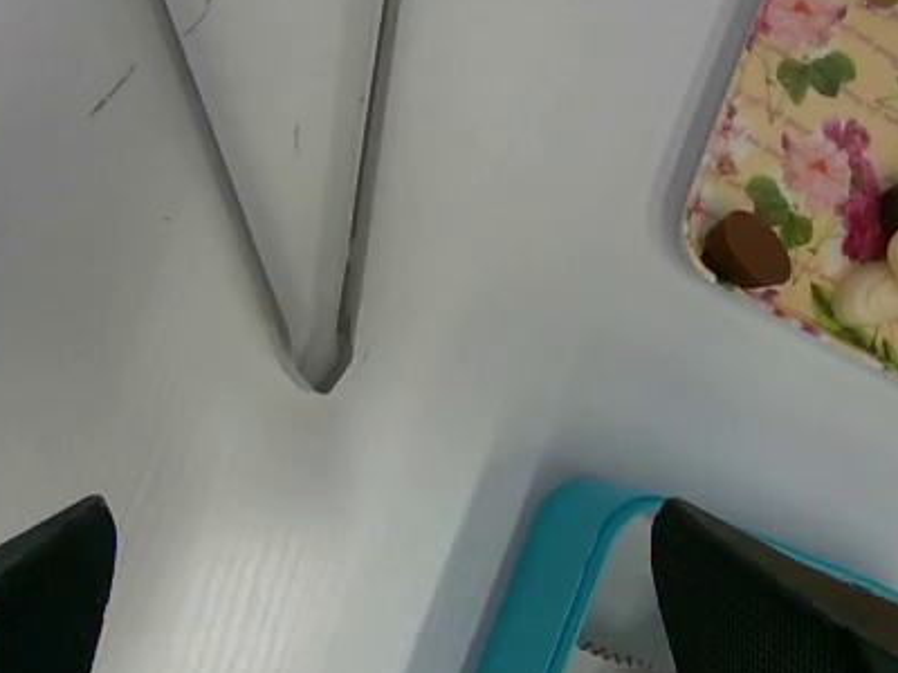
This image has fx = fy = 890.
The width across the dark brown candy located at column 746, row 254 works out to 3.4 cm.
Looking through the camera, the dark brown candy located at column 746, row 254 is about 34.0 cm away.
